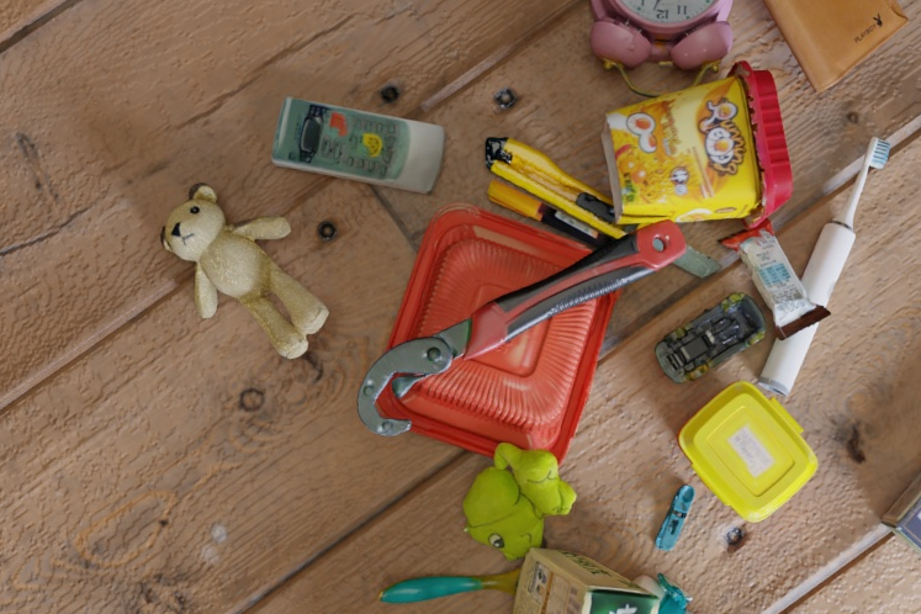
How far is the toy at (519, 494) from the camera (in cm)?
86.8
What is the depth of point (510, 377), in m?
0.830
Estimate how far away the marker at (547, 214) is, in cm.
90.6
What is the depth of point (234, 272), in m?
0.845
